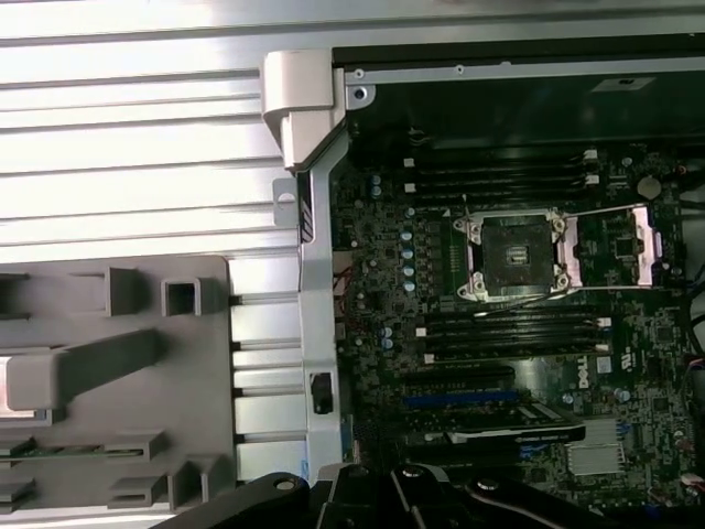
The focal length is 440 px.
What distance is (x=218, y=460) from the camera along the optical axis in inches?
14.19

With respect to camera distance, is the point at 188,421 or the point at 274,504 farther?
the point at 188,421

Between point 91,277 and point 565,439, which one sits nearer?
point 565,439

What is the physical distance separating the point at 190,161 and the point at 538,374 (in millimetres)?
347

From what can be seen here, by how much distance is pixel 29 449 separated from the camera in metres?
0.359

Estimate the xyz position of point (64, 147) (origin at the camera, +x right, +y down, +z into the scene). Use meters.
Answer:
(-0.253, -0.108, 0.382)

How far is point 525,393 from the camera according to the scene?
358 millimetres

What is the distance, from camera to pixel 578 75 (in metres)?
0.215

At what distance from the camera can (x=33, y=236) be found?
380 millimetres

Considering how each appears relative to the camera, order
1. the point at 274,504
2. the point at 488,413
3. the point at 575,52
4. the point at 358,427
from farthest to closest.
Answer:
the point at 358,427 → the point at 488,413 → the point at 575,52 → the point at 274,504

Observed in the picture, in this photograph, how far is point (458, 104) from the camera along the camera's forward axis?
0.834ft

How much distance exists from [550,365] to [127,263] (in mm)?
368

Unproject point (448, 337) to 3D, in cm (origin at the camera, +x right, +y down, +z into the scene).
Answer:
(8.0, 5.6, 35.7)

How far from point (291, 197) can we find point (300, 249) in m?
0.027

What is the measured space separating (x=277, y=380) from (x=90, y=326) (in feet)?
0.544

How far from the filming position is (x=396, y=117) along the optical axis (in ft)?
0.894

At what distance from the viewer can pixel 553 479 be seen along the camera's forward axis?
358mm

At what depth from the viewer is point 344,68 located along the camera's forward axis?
214mm

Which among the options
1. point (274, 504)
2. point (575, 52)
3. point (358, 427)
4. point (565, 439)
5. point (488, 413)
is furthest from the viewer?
point (358, 427)

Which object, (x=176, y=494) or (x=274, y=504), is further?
(x=176, y=494)

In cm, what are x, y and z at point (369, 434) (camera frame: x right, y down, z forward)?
(1.6, 13.5, 35.5)

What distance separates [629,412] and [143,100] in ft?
1.624

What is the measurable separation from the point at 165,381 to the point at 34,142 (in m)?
0.241
